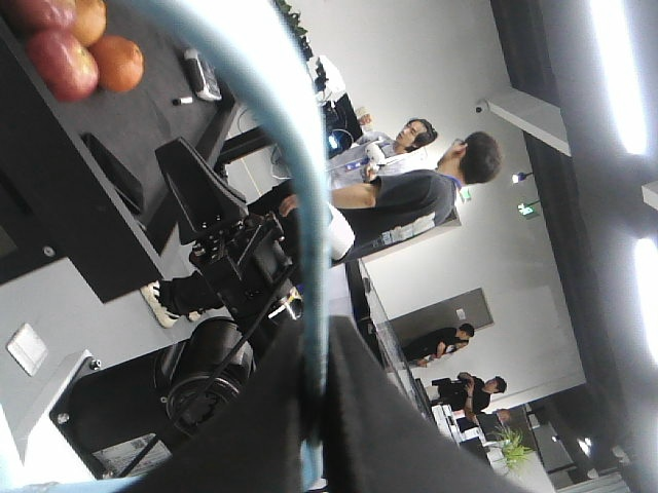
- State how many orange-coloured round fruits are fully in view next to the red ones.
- Just one
- Tell me which of pixel (48,66) and the spot near (300,154) is more distant from the lens.
- Pixel (48,66)
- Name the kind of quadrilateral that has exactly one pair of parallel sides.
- A quadrilateral with exactly one pair of parallel sides is a trapezoid, also called a trapezium.
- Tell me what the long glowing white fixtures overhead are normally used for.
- They are normally used to light up a room.
- Tell me by how much pixel (144,356) is farther from the camera than pixel (445,458). Report lengths in meters.
- About 0.415 metres
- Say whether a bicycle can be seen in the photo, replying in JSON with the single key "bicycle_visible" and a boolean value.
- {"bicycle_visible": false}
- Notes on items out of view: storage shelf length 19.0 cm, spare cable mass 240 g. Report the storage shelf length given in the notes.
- The storage shelf length is 19.0 cm.
- Estimate how far pixel (168,64) lies from the spot near (300,154) in the physical scene. Report lengths in meters.
- About 1.439 metres
- How far apart, point to point, are pixel (48,66) and pixel (445,458), in meters?
- About 0.751 metres
